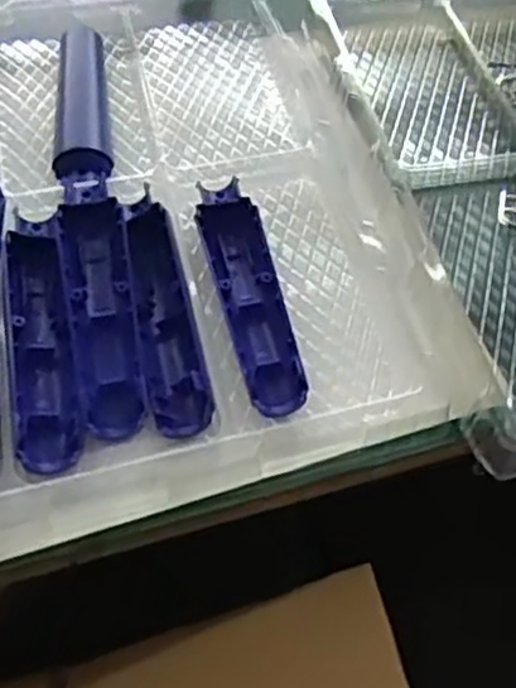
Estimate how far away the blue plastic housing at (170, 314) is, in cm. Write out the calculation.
Edge pixels: (136, 203), (189, 438)
Physical size ≈ 13.7 cm
Size in the image = √((189 - 136)² + (438 - 203)²) = 241 px
Focal length ≈ 860 px
Distance from the camera = focal length × physical size / size in the image = 860 × 13.7 / 241 = 48.9 cm
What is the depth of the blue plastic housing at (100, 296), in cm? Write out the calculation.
Edge pixels: (85, 186), (115, 442)
Physical size ≈ 14.6 cm
Size in the image = √((115 - 85)² + (442 - 186)²) = 258 px
Distance from the camera = focal length × physical size / size in the image = 860 × 14.6 / 258 = 48.7 cm
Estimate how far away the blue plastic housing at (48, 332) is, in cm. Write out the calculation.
Edge pixels: (36, 223), (52, 476)
Physical size ≈ 13.8 cm
Size in the image = √((52 - 36)² + (476 - 223)²) = 254 px
Distance from the camera = focal length × physical size / size in the image = 860 × 13.8 / 254 = 46.7 cm
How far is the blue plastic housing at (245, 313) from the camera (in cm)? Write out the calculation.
Edge pixels: (219, 189), (287, 416)
Physical size ≈ 13.9 cm
Size in the image = √((287 - 219)² + (416 - 189)²) = 237 px
Distance from the camera = focal length × physical size / size in the image = 860 × 13.9 / 237 = 50.4 cm
